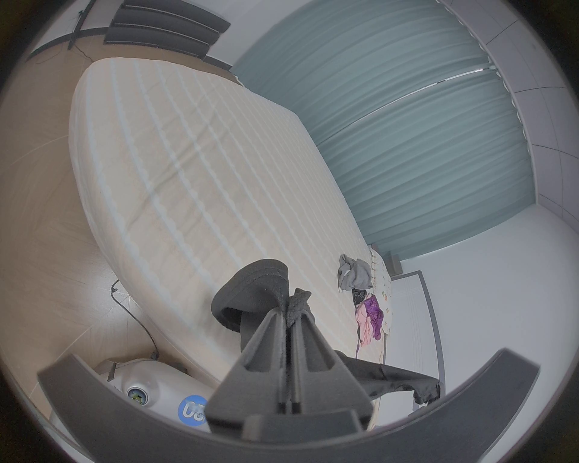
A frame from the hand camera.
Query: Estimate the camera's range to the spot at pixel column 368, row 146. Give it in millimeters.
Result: I'd estimate 1354 millimeters.
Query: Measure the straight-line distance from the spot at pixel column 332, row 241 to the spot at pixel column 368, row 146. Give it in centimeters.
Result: 122.7 centimeters
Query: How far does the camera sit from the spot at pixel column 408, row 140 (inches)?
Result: Looks like 45.4 inches.
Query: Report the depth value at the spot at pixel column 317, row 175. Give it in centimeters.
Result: It's about 96.3 centimeters away.
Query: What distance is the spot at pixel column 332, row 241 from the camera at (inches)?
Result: 30.2 inches, roughly.
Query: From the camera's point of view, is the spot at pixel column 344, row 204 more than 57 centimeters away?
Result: Yes
